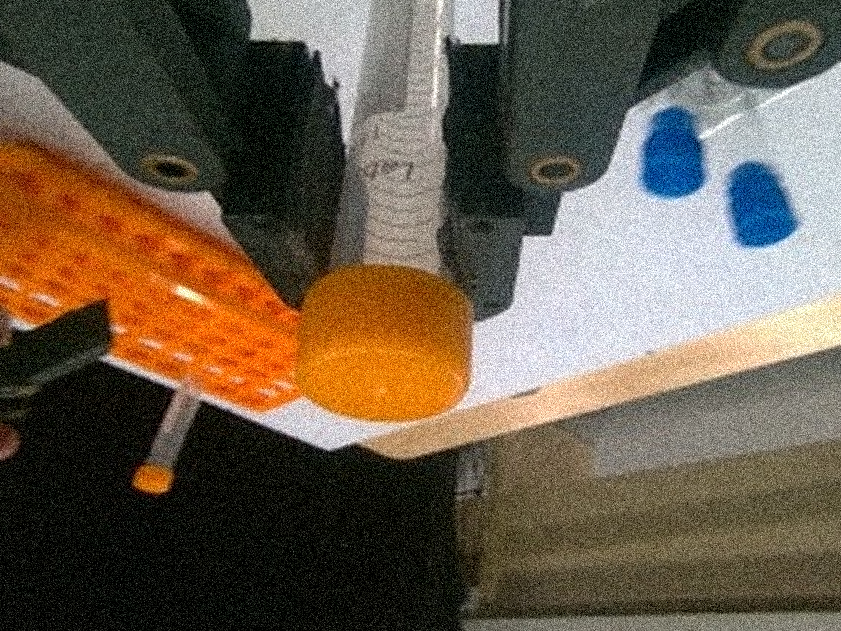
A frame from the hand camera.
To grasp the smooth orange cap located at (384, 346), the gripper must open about 0.9 inches.
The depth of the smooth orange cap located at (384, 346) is 3.1 inches.
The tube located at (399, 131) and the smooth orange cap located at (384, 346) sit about 1.4 inches from each other.
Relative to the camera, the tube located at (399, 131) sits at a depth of 3.8 inches.
